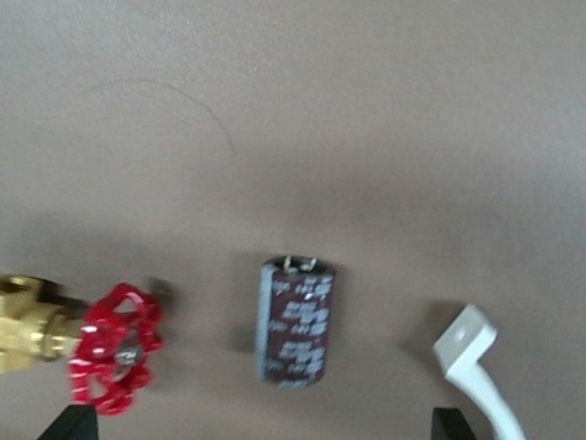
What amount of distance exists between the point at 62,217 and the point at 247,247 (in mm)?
79

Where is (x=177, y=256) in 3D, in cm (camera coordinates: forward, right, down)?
(24.2, -4.9, 1.6)

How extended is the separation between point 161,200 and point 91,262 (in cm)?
4.1

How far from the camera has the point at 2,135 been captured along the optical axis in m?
0.232

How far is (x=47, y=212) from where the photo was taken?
23.8 centimetres

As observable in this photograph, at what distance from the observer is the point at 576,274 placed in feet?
0.802

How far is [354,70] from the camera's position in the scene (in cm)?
22.7

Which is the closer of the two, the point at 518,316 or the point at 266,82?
the point at 266,82

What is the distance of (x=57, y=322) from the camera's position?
0.737 feet

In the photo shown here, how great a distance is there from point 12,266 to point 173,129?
0.092m

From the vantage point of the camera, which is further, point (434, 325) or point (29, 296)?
point (434, 325)

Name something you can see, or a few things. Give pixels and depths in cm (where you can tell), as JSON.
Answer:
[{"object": "capacitor", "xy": [295, 322], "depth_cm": 21.8}, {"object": "brass valve", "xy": [67, 338]}]

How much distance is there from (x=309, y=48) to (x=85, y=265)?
0.130m

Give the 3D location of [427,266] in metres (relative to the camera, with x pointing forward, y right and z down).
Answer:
(0.244, 0.058, 0.020)

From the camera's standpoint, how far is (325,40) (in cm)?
22.5

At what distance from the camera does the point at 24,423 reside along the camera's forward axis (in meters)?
0.257

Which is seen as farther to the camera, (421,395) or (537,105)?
(421,395)

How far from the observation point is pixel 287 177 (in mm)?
236
